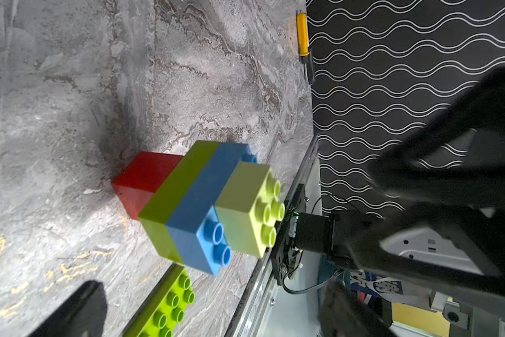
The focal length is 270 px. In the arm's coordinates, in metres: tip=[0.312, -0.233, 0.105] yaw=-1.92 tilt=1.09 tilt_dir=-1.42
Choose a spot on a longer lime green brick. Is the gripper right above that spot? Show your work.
Longer lime green brick: pixel (167, 198)
Spot straight below the gripper: (58, 241)
Gap right in the picture: about 0.031 m
Gap up in the picture: about 0.021 m
Picture right, in the arm's axes = (cos(yaw), sin(yaw)) = (cos(-1.92), sin(-1.92)) = (-0.342, -0.940)
Picture up, in the arm's axes = (-sin(yaw), cos(yaw)) = (0.940, -0.342)
Move = gap right * picture right + gap up * picture up = 0.031 * (-0.342, -0.940) + 0.021 * (0.940, -0.342) = (0.009, -0.036) m
New position = tip + move = (0.312, -0.233) + (0.009, -0.036) = (0.321, -0.269) m
Distance to move = sqrt(0.009^2 + (-0.036)^2) = 0.037 m
Lined up (within 0.02 m)? 0.037 >= 0.02, so no
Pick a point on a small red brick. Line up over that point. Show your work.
Small red brick: pixel (143, 182)
Spot straight below the gripper: (58, 241)
Gap right in the picture: about 0.040 m
Gap up in the picture: about 0.026 m
Picture right, in the arm's axes = (cos(yaw), sin(yaw)) = (cos(-1.92), sin(-1.92)) = (-0.342, -0.940)
Picture up, in the arm's axes = (-sin(yaw), cos(yaw)) = (0.940, -0.342)
Move = gap right * picture right + gap up * picture up = 0.040 * (-0.342, -0.940) + 0.026 * (0.940, -0.342) = (0.011, -0.046) m
New position = tip + move = (0.312, -0.233) + (0.011, -0.046) = (0.323, -0.279) m
Distance to move = sqrt(0.011^2 + (-0.046)^2) = 0.047 m
Lined up to begin with (within 0.02 m)? 0.047 >= 0.02, so no
